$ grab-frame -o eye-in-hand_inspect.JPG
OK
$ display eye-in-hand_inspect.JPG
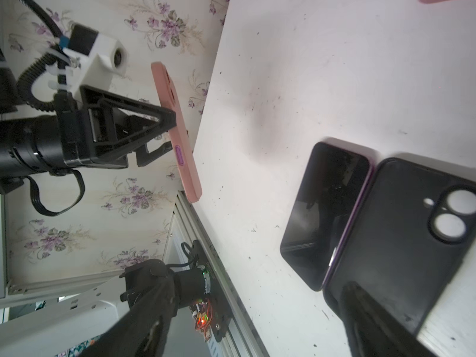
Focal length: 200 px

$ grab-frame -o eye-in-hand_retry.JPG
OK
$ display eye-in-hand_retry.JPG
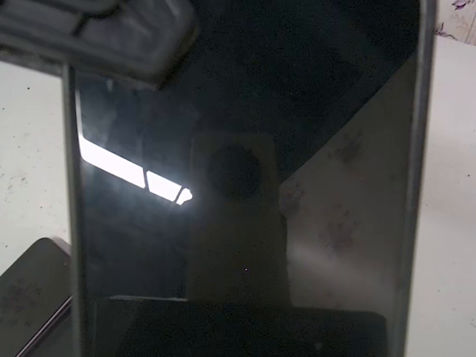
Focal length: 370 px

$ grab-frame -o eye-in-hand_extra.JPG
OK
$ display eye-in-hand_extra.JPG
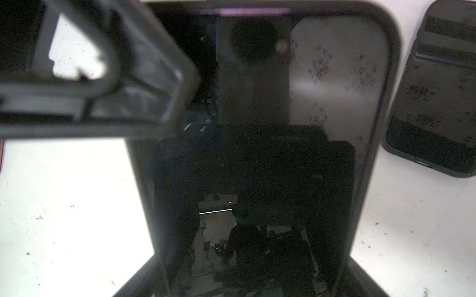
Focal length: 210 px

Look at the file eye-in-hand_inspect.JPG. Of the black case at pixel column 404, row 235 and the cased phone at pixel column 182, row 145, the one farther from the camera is the cased phone.
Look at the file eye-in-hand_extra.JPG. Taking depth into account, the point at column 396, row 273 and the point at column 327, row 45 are 199 mm apart.
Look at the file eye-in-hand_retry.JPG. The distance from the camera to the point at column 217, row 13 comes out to 80 mm.
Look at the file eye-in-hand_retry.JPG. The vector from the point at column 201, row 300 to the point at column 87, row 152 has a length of 37 mm.
